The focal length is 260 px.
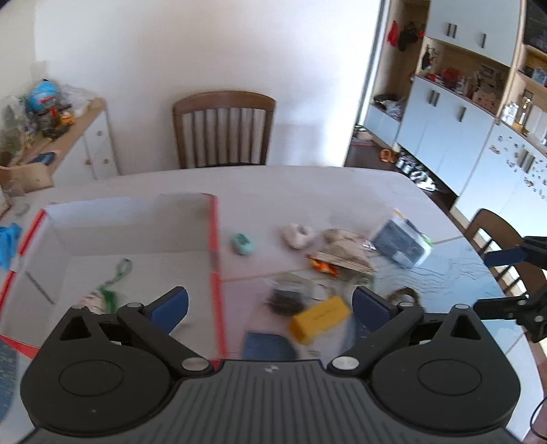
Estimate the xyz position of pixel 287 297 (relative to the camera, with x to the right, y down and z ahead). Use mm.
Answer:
(21, 88, 313)

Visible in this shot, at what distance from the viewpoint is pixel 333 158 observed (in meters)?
1.468

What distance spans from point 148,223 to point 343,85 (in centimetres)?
122.1

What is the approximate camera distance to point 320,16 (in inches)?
33.64

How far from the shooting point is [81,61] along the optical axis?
689 mm

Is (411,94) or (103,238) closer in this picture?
(103,238)

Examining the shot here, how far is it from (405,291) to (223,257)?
0.961ft

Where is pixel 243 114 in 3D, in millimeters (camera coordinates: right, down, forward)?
(-121, -514, 1079)

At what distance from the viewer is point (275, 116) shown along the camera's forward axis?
3.892 feet

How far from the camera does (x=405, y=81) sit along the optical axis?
235.0 cm

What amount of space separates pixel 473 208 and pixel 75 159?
2529mm

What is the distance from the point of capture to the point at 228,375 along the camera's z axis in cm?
5.5

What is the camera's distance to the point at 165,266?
358mm

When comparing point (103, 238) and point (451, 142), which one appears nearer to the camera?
point (103, 238)

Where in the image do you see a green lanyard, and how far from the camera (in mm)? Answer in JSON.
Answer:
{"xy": [109, 299], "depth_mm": 285}

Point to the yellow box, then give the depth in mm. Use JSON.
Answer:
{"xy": [320, 317], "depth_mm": 297}

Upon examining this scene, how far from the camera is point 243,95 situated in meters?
0.992

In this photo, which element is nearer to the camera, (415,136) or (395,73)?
(415,136)

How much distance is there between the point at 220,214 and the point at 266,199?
0.099 m
